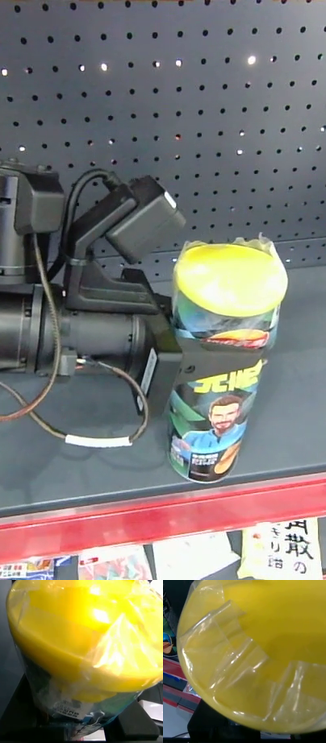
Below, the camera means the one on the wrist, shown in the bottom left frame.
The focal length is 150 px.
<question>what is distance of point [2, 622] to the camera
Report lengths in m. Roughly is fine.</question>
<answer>0.30 m from the camera.</answer>
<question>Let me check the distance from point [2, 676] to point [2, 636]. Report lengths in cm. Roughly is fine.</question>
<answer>Straight line: 9 cm.</answer>
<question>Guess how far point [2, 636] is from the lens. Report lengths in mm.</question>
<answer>That's 281 mm.</answer>
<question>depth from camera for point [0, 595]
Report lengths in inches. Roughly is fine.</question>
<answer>The depth is 14 in.</answer>
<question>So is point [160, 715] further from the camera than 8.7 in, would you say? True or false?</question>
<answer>true</answer>
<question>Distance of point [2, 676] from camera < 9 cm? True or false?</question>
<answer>false</answer>
